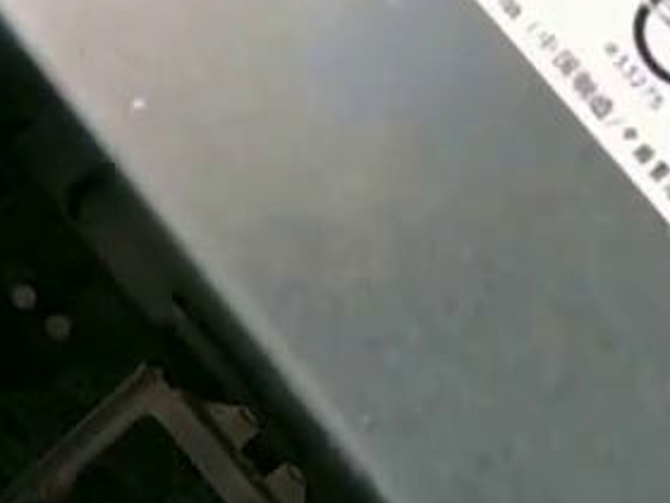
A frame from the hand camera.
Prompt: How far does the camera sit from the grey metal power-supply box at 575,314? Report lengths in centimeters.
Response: 4.5

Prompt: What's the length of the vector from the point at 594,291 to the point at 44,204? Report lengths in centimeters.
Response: 15.8

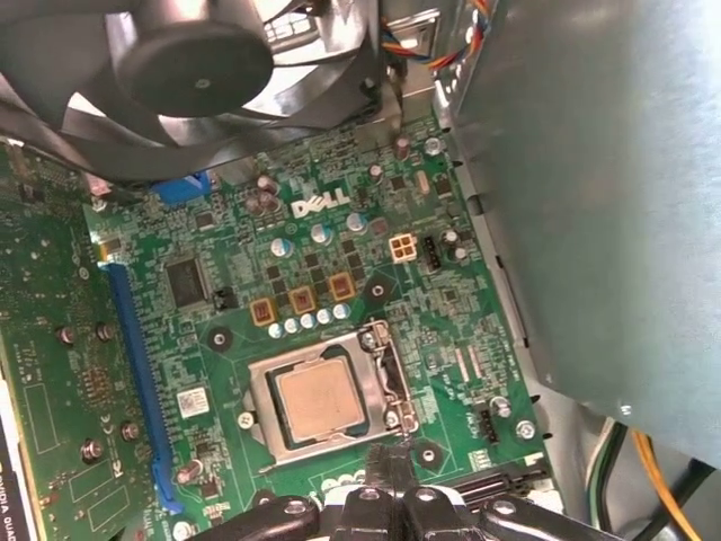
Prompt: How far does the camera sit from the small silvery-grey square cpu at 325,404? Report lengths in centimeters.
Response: 19.2

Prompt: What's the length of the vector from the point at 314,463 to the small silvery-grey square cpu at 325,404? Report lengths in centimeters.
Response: 2.9

